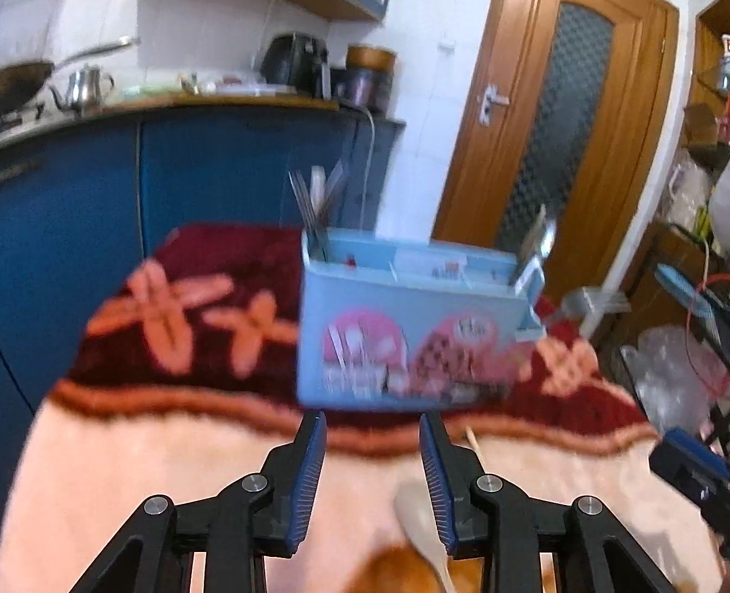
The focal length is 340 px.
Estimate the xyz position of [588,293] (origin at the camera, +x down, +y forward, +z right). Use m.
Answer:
(-0.007, 0.231, 0.180)

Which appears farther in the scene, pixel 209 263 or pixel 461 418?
pixel 209 263

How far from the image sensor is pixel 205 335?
269mm

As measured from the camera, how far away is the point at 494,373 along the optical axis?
0.248 m

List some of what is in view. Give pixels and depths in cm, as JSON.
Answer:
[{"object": "pale wooden spoon", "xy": [427, 526], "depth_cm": 15.9}]

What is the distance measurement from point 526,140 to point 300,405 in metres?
1.411

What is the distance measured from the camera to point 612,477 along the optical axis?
0.199 m

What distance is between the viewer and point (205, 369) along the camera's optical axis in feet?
0.789

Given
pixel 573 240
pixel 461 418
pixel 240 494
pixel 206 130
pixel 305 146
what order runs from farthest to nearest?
pixel 573 240 > pixel 305 146 > pixel 206 130 > pixel 461 418 > pixel 240 494

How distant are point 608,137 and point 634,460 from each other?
1405 mm

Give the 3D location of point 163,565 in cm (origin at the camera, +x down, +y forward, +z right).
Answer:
(5.3, 4.3, -4.3)

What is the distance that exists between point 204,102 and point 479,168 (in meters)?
1.128

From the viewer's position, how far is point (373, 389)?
0.755ft

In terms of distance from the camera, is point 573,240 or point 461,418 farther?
point 573,240

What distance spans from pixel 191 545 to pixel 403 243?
22.4 centimetres

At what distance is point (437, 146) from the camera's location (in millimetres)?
1443

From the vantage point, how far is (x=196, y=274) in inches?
13.68

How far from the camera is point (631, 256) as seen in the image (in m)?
1.122
